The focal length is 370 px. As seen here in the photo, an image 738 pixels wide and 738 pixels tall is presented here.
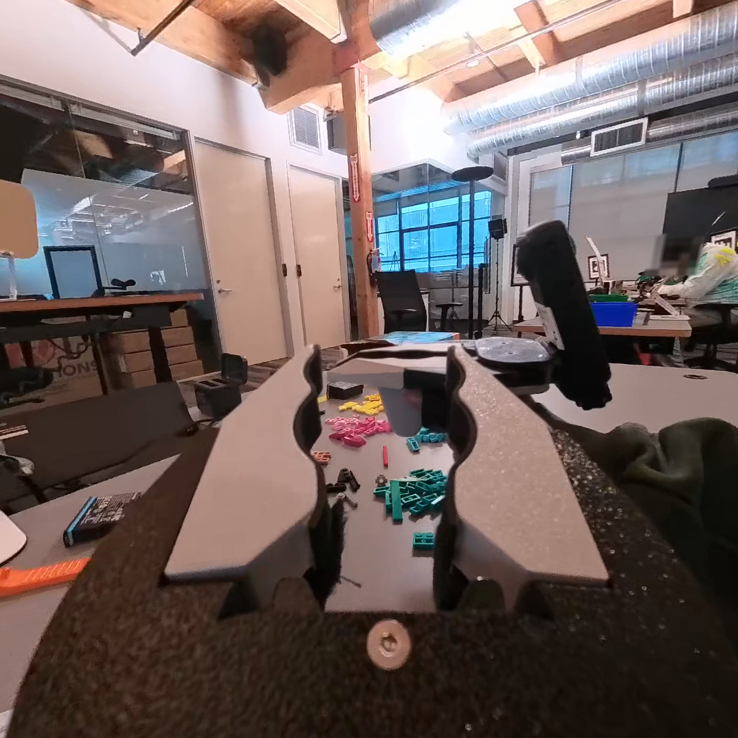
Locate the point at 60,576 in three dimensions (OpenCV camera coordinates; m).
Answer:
(-0.207, 0.143, 0.256)

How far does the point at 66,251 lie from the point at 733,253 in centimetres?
407.2

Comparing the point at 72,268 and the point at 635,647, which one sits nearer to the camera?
the point at 635,647

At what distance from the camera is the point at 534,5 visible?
3.684m

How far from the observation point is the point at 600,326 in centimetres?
176.9

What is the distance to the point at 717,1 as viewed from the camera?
3.721m

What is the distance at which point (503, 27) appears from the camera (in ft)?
13.275

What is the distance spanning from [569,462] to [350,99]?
15.004 feet

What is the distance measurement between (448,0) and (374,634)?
342.9 centimetres

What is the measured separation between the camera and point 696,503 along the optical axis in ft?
0.578

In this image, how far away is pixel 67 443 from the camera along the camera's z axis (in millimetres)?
470

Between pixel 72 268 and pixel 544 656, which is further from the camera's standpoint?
pixel 72 268

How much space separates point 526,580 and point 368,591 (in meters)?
0.202

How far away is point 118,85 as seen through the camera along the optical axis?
3408mm

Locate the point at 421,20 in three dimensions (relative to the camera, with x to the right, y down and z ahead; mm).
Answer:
(378, -2344, 2638)

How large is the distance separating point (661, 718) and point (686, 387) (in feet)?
2.455

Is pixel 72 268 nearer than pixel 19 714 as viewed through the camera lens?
No

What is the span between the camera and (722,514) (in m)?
0.173

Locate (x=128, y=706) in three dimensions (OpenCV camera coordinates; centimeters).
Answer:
(-2.8, 4.0, 4.3)

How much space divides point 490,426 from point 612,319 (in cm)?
205.5

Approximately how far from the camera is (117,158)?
11.476 feet
